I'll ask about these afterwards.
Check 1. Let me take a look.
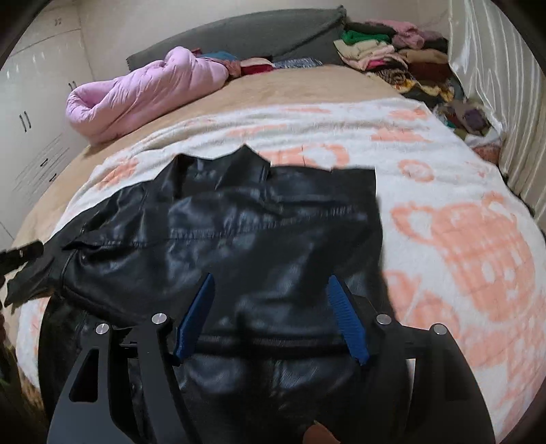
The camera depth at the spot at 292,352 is 12.4 cm.
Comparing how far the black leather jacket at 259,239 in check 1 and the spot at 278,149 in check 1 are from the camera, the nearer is the black leather jacket at 259,239 in check 1.
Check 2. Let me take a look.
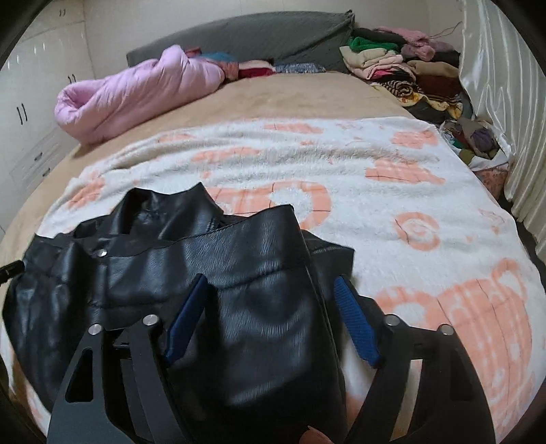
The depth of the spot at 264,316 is 11.2 cm.
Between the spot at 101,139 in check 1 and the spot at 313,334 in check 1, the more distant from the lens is the spot at 101,139 in check 1.
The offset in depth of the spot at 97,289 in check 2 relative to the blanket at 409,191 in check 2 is -11.0 cm.
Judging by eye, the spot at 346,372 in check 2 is 12.0 cm from the camera.
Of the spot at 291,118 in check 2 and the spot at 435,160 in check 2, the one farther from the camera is the spot at 291,118 in check 2.
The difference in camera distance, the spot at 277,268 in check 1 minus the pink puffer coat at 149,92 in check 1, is -51.5 cm.
